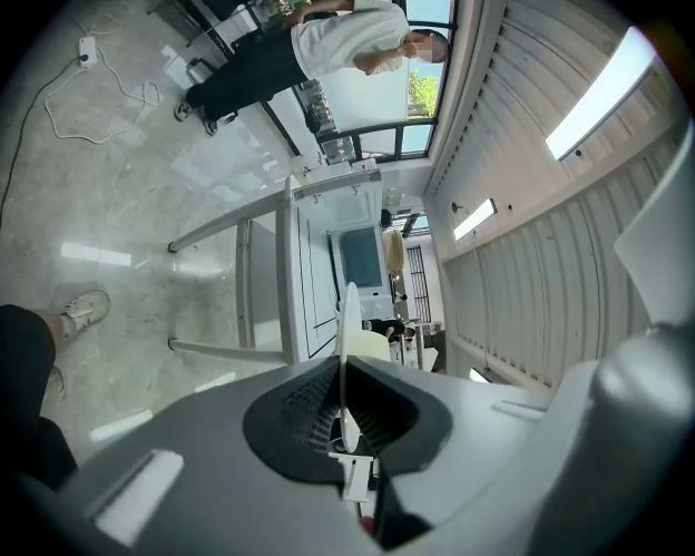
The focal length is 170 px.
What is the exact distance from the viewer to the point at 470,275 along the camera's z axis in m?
2.850

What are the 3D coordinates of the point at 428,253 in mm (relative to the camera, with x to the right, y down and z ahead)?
(2027, -615, 3976)

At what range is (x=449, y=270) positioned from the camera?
3762 mm

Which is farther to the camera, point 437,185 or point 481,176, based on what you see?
point 437,185

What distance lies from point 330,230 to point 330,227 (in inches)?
1.07

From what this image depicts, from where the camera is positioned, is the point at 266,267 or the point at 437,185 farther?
the point at 437,185

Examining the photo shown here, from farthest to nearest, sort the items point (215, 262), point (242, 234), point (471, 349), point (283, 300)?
point (471, 349) → point (215, 262) → point (242, 234) → point (283, 300)

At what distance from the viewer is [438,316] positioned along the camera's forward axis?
3779 millimetres

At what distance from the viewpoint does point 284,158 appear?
1.940m

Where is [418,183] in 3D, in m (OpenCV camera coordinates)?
(1.719, -2.290, 3.595)

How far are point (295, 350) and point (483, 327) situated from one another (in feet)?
11.161

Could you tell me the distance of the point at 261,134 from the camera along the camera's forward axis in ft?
4.685

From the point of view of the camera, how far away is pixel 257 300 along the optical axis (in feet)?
1.726

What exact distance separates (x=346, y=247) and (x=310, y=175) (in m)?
2.418

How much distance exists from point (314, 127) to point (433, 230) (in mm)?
3439

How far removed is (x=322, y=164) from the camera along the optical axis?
8.053ft

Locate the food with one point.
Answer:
[374, 345]

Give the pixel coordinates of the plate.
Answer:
[349, 319]

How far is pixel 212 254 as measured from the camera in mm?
881
